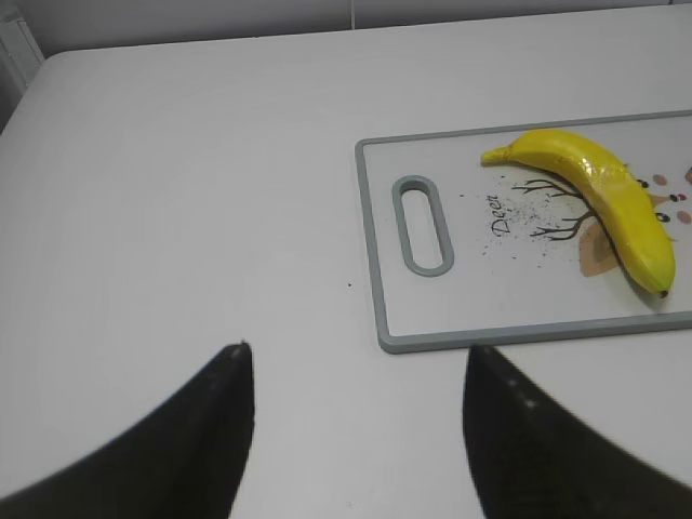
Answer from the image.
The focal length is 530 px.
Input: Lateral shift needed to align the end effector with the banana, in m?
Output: right by 0.176 metres
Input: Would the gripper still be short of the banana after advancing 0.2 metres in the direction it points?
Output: yep
